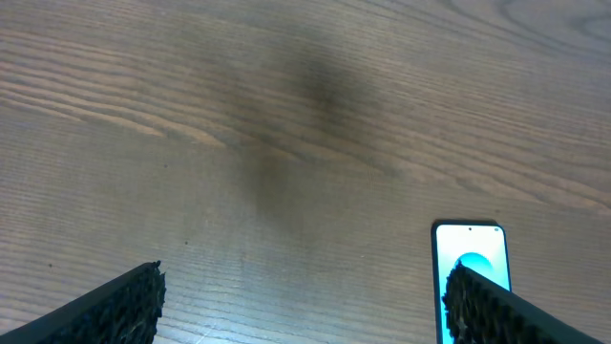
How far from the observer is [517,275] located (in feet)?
1.020

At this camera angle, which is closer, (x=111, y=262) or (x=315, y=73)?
(x=111, y=262)

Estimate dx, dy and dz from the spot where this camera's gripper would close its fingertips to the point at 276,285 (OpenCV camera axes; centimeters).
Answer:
(-2.8, 6.9, 18.7)

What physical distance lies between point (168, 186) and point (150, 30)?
17.2 centimetres

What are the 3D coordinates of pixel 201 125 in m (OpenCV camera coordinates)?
(-0.105, -0.046, 0.308)

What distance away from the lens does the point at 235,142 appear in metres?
0.308

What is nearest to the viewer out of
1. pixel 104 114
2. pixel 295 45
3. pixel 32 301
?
pixel 32 301

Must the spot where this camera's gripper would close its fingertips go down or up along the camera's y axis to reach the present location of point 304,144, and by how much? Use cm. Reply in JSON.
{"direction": "up", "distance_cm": 6.2}

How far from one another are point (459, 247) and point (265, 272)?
0.189m

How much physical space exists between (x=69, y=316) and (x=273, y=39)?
1.080 feet

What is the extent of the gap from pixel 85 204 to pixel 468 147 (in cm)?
38.6

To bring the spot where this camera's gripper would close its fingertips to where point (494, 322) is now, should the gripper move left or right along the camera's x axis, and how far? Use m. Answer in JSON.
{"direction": "right", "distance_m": 0.045}

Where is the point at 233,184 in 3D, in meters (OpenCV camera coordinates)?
(-0.071, 0.012, 0.298)

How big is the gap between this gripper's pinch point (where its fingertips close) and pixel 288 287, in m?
0.201

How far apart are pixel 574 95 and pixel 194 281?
0.476 meters

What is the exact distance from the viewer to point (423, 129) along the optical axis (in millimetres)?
337

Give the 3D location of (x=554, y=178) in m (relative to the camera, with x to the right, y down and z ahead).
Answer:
(0.275, 0.007, 0.342)

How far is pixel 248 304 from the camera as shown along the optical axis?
27.5 centimetres

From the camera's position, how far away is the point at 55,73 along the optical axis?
30.3 centimetres

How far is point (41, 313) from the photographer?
255 millimetres

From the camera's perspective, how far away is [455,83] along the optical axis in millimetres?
356

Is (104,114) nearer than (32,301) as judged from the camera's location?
No

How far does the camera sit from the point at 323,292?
0.285m

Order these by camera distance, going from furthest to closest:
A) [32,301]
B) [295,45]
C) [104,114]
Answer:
[295,45]
[104,114]
[32,301]

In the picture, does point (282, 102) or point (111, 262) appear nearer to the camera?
point (111, 262)

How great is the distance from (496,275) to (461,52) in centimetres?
25.3

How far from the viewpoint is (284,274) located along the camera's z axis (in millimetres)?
285
